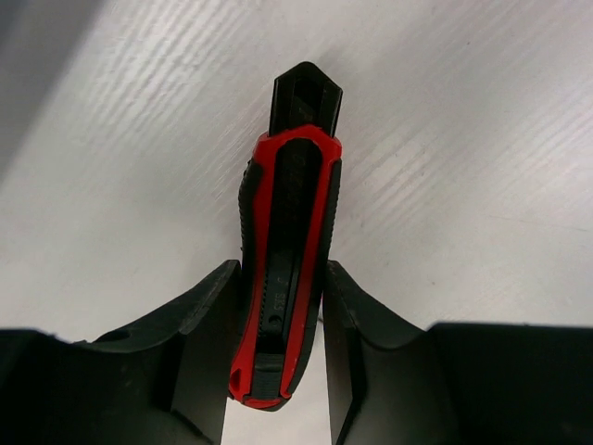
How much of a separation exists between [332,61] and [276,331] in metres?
0.097

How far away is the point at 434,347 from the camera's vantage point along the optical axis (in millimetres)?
38

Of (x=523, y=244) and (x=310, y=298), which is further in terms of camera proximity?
(x=523, y=244)

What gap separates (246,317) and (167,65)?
9.1 centimetres

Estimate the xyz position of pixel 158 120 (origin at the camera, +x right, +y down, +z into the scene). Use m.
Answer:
(-0.047, -0.038, 0.127)

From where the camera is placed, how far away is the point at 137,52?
0.116 meters

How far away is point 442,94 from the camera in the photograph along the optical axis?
12.4 cm

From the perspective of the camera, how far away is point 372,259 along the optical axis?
0.519 feet

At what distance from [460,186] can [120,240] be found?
14.0 centimetres

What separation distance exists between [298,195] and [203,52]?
5.6cm

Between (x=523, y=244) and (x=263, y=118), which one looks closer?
(x=263, y=118)

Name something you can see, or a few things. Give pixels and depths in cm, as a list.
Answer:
- red-and-black utility knife (288, 260): 12.5 cm

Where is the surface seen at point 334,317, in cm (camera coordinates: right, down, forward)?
(1.1, 2.5, 10.1)

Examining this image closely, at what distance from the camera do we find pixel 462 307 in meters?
0.173

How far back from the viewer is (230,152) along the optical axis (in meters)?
0.133

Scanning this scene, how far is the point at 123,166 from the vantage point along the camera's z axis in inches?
5.34

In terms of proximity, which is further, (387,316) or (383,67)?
(383,67)

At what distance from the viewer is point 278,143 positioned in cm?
10.9
